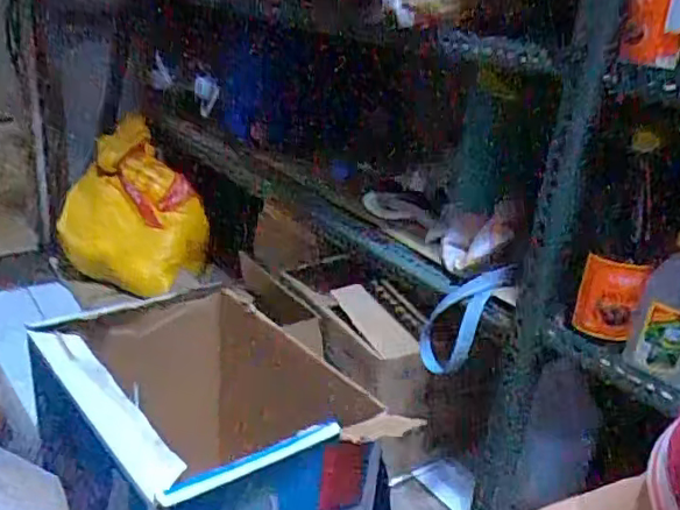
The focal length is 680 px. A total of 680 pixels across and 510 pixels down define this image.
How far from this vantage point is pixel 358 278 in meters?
1.182

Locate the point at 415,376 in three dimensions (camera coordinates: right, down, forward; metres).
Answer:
(0.120, 0.194, 1.078)

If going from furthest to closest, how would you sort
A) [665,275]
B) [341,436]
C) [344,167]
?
[344,167] → [665,275] → [341,436]

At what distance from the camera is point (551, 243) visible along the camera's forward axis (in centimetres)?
86.3

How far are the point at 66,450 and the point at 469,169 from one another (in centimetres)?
71.7

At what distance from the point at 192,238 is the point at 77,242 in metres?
0.318

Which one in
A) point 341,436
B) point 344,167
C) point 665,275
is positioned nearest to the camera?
point 341,436

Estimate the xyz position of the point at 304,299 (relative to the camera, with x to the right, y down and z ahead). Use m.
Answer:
(-0.061, 0.077, 1.164)

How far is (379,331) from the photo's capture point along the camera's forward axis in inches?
42.49

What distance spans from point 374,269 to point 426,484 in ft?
1.217

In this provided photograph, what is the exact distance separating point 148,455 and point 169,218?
102.9 cm

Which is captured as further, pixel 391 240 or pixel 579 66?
pixel 391 240

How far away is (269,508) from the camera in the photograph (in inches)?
26.68

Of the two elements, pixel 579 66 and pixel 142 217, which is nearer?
pixel 579 66

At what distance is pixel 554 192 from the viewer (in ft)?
2.644

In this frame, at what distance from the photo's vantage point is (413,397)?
1.103 metres

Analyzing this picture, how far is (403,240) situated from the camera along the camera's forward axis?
1118 mm

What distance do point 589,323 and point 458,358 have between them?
0.759ft

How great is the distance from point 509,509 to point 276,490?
0.550 metres

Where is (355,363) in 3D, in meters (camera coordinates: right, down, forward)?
(0.025, 0.170, 1.053)

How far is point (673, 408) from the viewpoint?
2.416 feet

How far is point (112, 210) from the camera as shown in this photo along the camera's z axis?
5.353 ft
